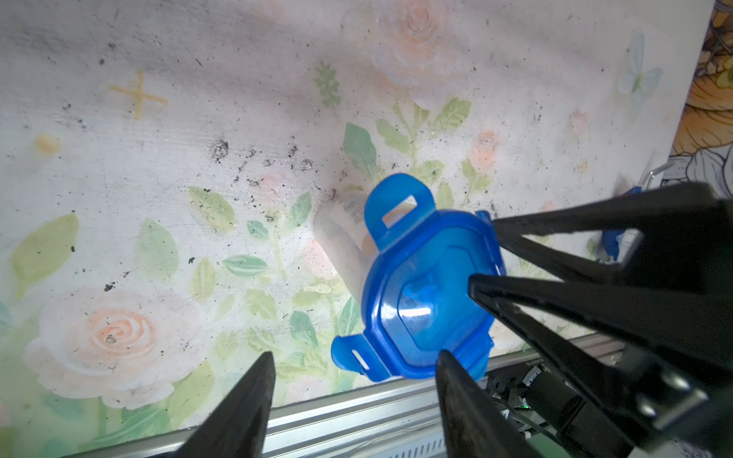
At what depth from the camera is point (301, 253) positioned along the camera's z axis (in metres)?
0.249

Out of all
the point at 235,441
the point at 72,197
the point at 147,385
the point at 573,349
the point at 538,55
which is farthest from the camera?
the point at 538,55

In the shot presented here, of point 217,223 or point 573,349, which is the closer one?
point 573,349

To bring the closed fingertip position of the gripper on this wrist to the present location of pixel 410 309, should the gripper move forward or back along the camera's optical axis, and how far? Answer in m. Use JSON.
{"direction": "forward", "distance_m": 0.037}

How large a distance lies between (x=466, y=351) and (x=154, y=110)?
0.853ft

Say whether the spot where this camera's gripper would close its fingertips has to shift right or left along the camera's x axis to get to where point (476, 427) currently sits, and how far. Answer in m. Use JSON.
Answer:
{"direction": "right", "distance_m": 0.030}

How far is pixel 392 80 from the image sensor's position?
0.251 meters

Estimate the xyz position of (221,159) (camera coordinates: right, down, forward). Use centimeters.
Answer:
(-11.1, -4.8, 20.9)

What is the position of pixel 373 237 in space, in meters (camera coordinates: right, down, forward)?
(0.007, 0.007, 0.125)

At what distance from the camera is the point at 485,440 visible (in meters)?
0.062

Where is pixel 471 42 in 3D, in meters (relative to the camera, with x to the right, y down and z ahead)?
(0.122, -0.180, 0.275)

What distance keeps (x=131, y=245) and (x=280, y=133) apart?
0.141 metres

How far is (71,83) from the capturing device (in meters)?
0.169

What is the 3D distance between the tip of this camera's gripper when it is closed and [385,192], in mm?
70

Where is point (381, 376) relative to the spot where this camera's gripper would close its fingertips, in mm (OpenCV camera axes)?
(12, 27, 43)

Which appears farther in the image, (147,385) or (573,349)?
(147,385)

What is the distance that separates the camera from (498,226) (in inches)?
6.18

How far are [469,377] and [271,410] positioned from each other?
0.905ft

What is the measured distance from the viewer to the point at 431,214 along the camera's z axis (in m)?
0.129

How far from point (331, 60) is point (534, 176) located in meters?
0.304

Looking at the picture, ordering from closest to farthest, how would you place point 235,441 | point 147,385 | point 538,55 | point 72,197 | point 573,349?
point 235,441 < point 573,349 < point 72,197 < point 147,385 < point 538,55

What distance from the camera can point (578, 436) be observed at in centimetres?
33.9

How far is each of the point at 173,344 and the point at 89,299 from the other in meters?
0.068

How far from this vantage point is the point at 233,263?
0.228 m

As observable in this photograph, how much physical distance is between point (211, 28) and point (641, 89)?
601 millimetres

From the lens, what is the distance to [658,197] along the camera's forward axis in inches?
4.54

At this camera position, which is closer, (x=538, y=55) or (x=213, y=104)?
(x=213, y=104)
